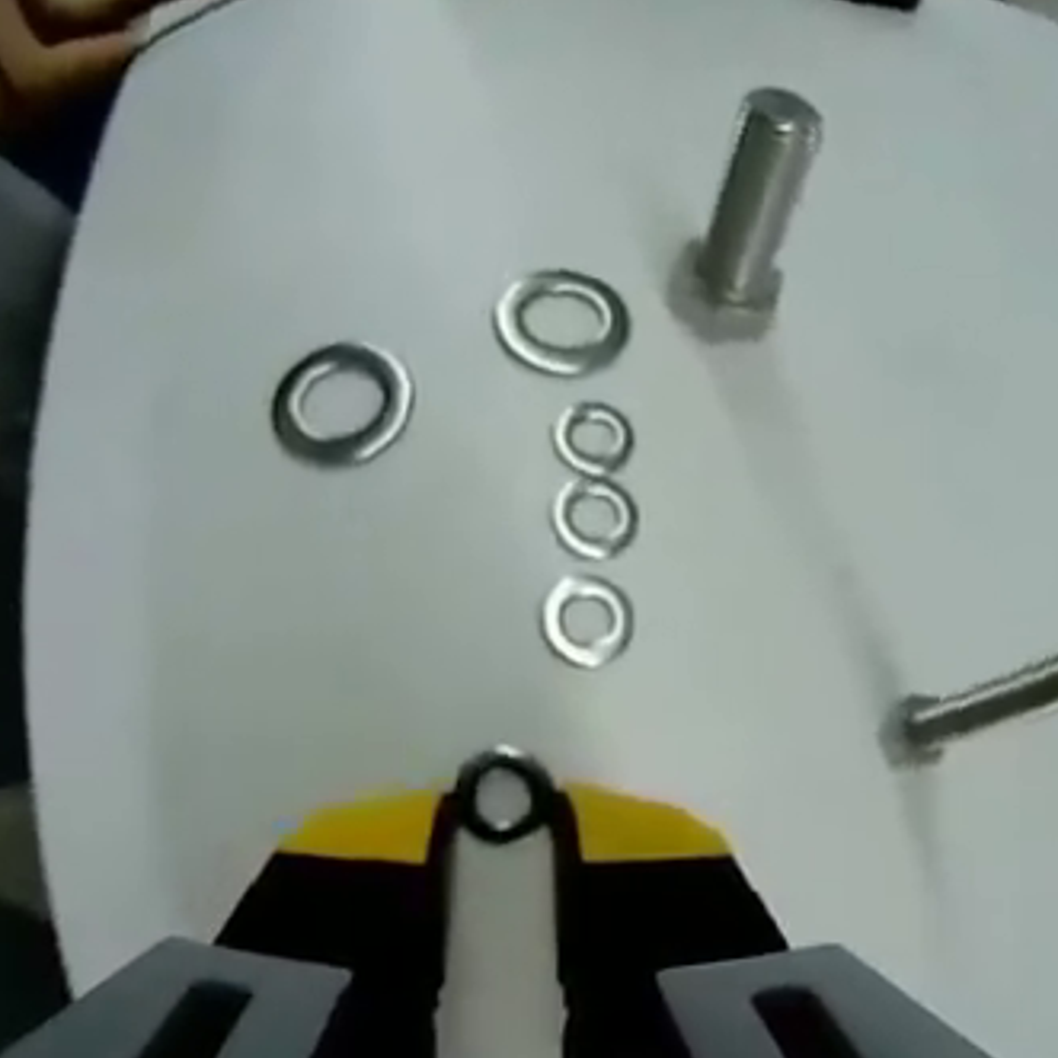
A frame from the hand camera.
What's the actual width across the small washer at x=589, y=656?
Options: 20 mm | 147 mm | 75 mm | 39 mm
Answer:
20 mm
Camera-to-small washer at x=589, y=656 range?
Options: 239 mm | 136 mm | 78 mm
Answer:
136 mm
